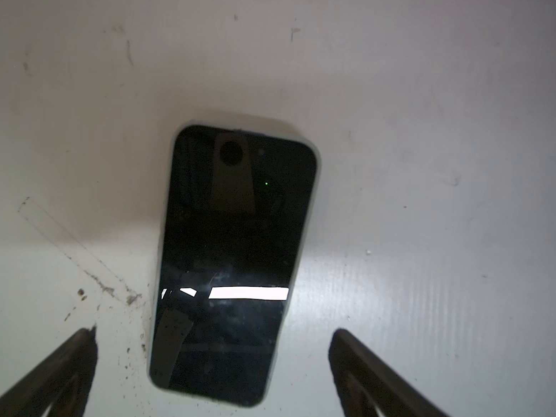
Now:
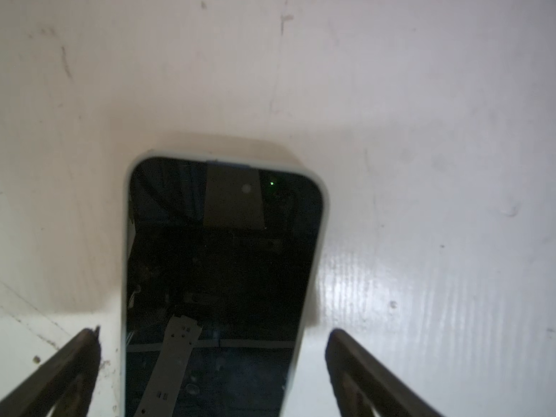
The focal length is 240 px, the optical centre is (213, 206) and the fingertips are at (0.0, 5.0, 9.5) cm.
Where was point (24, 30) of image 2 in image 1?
[100, 26]
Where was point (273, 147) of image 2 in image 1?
[282, 124]
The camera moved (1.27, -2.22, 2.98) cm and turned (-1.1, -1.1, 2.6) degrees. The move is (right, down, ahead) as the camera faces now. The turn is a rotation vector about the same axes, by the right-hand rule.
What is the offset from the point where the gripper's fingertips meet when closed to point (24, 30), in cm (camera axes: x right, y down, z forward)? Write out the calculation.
Match in image 1: (100, 26)
Lens distortion: small
Corrected for the turn = (100, 26) rotated by (1.1, 1.1, -2.6) degrees = (96, 26)
Disparity in x = 96 - 24 = 72 px
Pixels from centre = 96 - 213 = -117 px
Depth = (focal length × move right - pixels from centre × move ahead) / disparity = (240 × 1.27 - (-117) × 2.98) / 72 = (304.8 - (-348.66)) / 72 = 653.46 / 72 = 9.1 cm
Right of the camera ≈ -7.2 cm
Down from the camera ≈ -6.3 cm
Offset = (right, down, depth) - fingertips = (-7.2, -6.3, 9.1) - (0.0, 5.0, 9.5) = (-7.2, -11.3, -0.4) cm
Is that point where the fingertips would close? no
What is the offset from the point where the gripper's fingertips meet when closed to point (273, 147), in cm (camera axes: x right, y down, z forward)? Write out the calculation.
Match in image 1: (282, 124)
Lens distortion: small, but non-square pixels can throw off triangulation
Depth by eye ≈ 9.2 cm
Right of the camera ≈ 2.3 cm
Down from the camera ≈ -2.1 cm
Offset = (right, down, depth) - fingertips = (2.3, -2.1, 9.2) - (0.0, 5.0, 9.5) = (2.3, -7.1, -0.3) cm
Is that point where the fingertips would close? no
